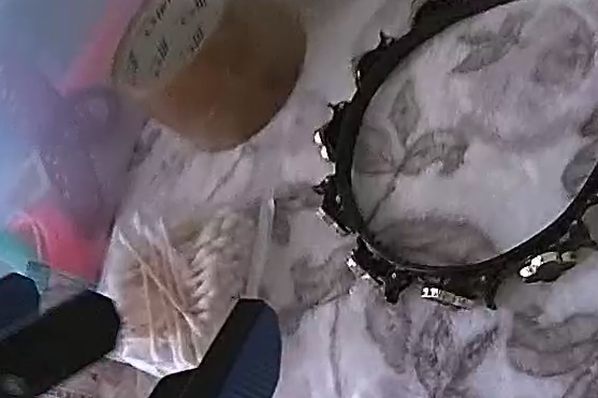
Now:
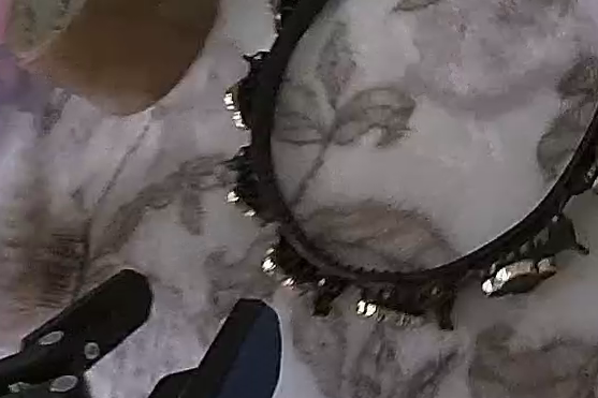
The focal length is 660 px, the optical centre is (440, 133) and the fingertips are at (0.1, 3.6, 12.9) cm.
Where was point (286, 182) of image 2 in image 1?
[363, 203]
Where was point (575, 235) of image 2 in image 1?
[590, 235]
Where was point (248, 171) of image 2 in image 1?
[332, 194]
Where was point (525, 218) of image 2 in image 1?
[551, 224]
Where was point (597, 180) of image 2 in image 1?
out of view
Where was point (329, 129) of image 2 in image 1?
[399, 162]
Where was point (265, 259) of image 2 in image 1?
[348, 259]
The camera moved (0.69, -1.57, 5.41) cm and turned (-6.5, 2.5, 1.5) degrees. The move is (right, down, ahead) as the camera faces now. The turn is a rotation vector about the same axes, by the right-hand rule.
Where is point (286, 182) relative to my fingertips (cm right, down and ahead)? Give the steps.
Match in image 1: (363, 203)
Lens distortion: small
With the camera's turn undone = (363, 203) rotated by (6.5, -2.5, -1.5) degrees = (335, 130)
Shift in y = 130 - 182 = -52 px
Pixels from centre = 130 - 133 = -3 px
Depth = (focal length * move down - pixels from centre * move ahead) / shift = (660 * (-1.57) - (-3) * 5.41) / (-52) = (-1036.2 - (-16.23)) / (-52) = -1019.97 / (-52) = 19.6 cm
Right of the camera = (x - centre x) * depth / focal length = (286 - 440) * 19.6 / 660 = -4.6 cm
Down from the camera = (y - centre y) * depth / focal length = (182 - 133) * 19.6 / 660 = 1.5 cm
Offset = (right, down, depth) - fingertips = (-4.6, 1.5, 19.6) - (0.1, 3.6, 12.9) = (-4.7, -2.1, 6.7) cm
Between the fingers? no
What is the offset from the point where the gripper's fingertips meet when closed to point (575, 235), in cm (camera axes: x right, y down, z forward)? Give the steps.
Match in image 1: (590, 235)
Lens distortion: small
With the camera's turn undone = (590, 235) rotated by (6.5, -2.5, -1.5) degrees = (560, 155)
Shift in y = 155 - 235 = -80 px
Pixels from centre = 155 - 133 = 22 px
Depth = (focal length * move down - pixels from centre * move ahead) / shift = (660 * (-1.57) - 22 * 5.41) / (-80) = (-1036.2 - 119.02) / (-80) = -1155.22 / (-80) = 14.4 cm
Right of the camera = (x - centre x) * depth / focal length = (575 - 440) * 14.4 / 660 = 2.9 cm
Down from the camera = (y - centre y) * depth / focal length = (235 - 133) * 14.4 / 660 = 2.2 cm
Offset = (right, down, depth) - fingertips = (2.9, 2.2, 14.4) - (0.1, 3.6, 12.9) = (2.8, -1.4, 1.5) cm
Between the fingers? no
